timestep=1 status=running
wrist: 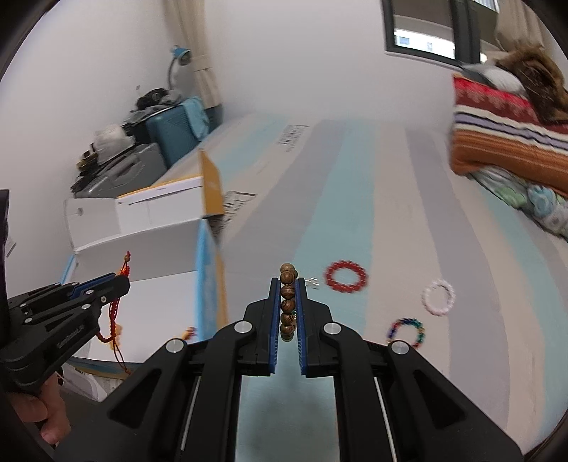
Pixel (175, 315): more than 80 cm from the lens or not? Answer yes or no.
no

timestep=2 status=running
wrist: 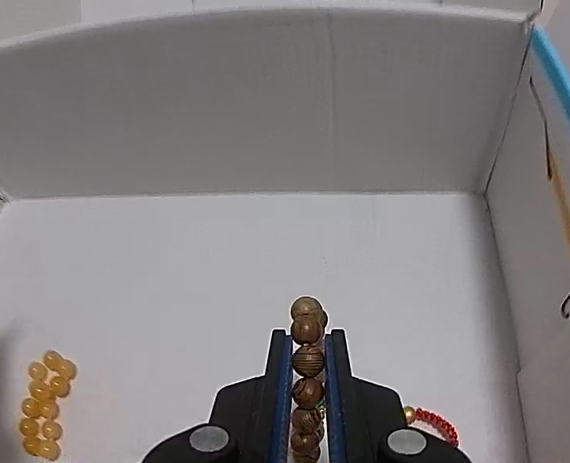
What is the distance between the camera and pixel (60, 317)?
about 25.2 cm

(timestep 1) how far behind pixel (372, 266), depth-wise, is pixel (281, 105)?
about 68.5 cm

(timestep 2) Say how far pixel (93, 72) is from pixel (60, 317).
about 13.5 cm

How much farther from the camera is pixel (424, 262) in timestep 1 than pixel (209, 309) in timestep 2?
12.9 cm

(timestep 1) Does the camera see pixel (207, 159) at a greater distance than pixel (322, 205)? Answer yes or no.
no

